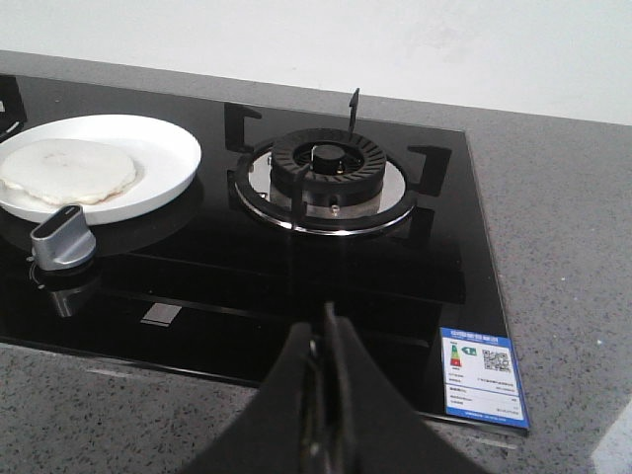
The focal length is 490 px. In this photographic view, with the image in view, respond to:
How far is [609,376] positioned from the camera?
0.319m

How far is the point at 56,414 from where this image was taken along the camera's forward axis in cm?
26.8

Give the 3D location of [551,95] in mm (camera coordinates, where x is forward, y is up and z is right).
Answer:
(677, 180, 329)

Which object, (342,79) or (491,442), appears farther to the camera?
(342,79)

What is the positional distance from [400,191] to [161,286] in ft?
0.781

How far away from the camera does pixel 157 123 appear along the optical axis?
0.514 meters

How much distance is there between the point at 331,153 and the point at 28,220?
26.3cm

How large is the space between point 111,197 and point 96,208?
0.045m

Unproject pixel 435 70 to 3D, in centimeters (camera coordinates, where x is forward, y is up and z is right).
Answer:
(67.9, 21.5, 17.1)

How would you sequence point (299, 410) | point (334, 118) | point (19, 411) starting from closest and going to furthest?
point (299, 410), point (19, 411), point (334, 118)

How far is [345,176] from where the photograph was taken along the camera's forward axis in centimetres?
43.5

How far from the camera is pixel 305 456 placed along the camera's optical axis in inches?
2.58

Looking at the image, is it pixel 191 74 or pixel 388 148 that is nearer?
pixel 388 148

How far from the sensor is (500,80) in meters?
0.675

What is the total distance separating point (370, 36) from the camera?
2.179ft

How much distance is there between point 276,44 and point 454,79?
0.254 m

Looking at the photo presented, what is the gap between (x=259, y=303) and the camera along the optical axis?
0.341 meters

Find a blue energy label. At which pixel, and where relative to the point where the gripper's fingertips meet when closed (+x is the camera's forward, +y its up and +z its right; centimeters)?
(483, 375), offset (18.6, -6.1, 10.2)
